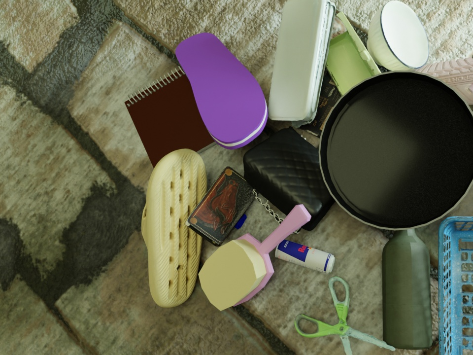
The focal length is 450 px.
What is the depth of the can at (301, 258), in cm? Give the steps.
Edge pixels: (276, 247), (333, 266)
Real size across the line of sight ≈ 9.8 cm
Size in the image = √((333 − 276)² + (266 − 247)²) = 60 px
Depth = focal length × real size / size in the image = 450 × 9.8 / 60 = 73.5 cm
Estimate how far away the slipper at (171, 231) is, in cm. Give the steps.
Edge pixels: (179, 149), (165, 307)
Real size across the line of sight ≈ 26.2 cm
Size in the image = √((179 − 165)² + (307 − 149)²) = 159 px
Depth = focal length × real size / size in the image = 450 × 26.2 / 159 = 74.2 cm
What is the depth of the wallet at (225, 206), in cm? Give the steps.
Edge pixels: (242, 177), (199, 235)
Real size across the line of sight ≈ 12.0 cm
Size in the image = √((242 − 199)² + (235 − 177)²) = 72 px
Depth = focal length × real size / size in the image = 450 × 12.0 / 72 = 75.0 cm
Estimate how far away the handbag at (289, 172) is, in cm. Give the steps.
Edge pixels: (249, 149), (325, 214)
Real size across the line of sight ≈ 16.6 cm
Size in the image = √((325 − 249)² + (214 − 149)²) = 100 px
Depth = focal length × real size / size in the image = 450 × 16.6 / 100 = 74.7 cm
